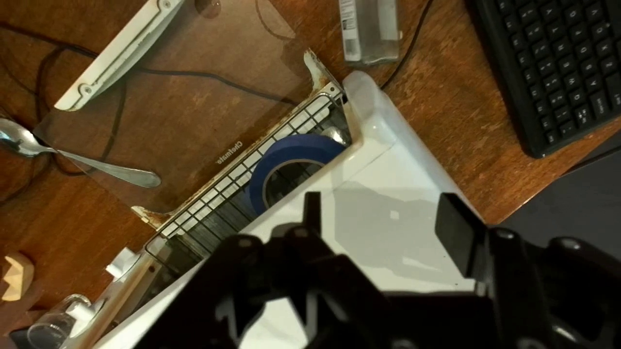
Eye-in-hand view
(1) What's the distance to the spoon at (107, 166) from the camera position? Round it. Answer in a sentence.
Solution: Measured from the camera, the spoon at (107, 166) is 43 centimetres away.
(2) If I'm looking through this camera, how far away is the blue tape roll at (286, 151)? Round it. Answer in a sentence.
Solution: The blue tape roll at (286, 151) lies at roughly 32 centimetres from the camera.
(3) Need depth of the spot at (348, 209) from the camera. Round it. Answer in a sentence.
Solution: The spot at (348, 209) is at a depth of 22 centimetres.
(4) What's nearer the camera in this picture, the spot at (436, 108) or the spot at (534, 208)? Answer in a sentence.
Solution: Of the two, the spot at (436, 108) and the spot at (534, 208), the one nearest the camera is the spot at (436, 108).
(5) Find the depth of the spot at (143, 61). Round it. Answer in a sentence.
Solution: From the viewpoint of this photo, the spot at (143, 61) is 38 centimetres away.
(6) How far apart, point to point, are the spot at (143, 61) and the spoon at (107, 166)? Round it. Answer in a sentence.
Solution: The estimated distance from the spoon at (107, 166) to the spot at (143, 61) is 14 centimetres.
